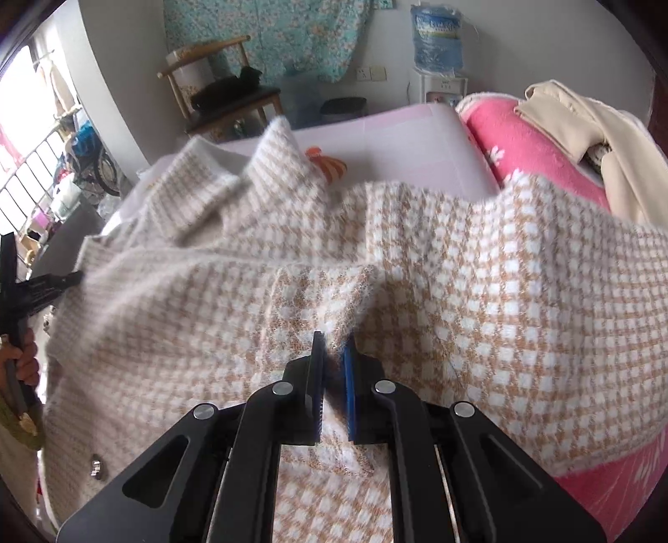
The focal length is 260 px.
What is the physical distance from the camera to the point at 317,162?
0.282 metres

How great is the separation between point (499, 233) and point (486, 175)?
11.3 cm

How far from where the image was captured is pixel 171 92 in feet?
3.337

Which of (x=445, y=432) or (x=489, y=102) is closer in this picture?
(x=445, y=432)

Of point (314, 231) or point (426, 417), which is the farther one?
point (314, 231)

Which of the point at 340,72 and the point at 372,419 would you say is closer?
the point at 372,419

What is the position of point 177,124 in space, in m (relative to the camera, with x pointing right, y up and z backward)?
(-0.927, 0.923, -1.146)

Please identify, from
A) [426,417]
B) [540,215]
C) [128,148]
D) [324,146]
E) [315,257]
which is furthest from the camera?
[128,148]

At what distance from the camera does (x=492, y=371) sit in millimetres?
98

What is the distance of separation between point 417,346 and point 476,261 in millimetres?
64

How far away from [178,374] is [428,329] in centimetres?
16.4

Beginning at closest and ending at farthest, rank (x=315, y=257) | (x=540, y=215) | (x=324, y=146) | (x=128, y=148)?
(x=540, y=215) → (x=315, y=257) → (x=324, y=146) → (x=128, y=148)

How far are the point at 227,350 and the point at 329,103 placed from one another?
137.0cm

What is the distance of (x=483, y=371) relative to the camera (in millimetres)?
101

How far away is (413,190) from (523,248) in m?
0.102

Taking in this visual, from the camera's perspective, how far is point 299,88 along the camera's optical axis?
1.138 meters

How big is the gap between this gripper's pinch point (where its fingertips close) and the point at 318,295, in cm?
3.5

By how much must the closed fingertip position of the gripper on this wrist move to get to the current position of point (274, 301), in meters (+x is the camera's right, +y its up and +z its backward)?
(-0.035, 0.022, -0.024)

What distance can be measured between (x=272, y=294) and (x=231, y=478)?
0.120 meters

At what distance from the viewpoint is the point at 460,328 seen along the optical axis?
0.122 meters

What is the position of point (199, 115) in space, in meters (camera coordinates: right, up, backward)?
(-0.544, 0.669, -0.808)

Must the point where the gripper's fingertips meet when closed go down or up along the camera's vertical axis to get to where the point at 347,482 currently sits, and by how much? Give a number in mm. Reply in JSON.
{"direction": "down", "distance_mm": 66}

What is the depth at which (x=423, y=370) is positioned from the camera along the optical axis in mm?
120

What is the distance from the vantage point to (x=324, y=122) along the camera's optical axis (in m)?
1.105

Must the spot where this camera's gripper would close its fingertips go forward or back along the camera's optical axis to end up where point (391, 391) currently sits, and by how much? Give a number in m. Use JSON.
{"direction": "back", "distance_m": 0.055}

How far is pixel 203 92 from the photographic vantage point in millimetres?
739

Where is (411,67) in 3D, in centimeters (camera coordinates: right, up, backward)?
(44.9, 116.5, -102.0)
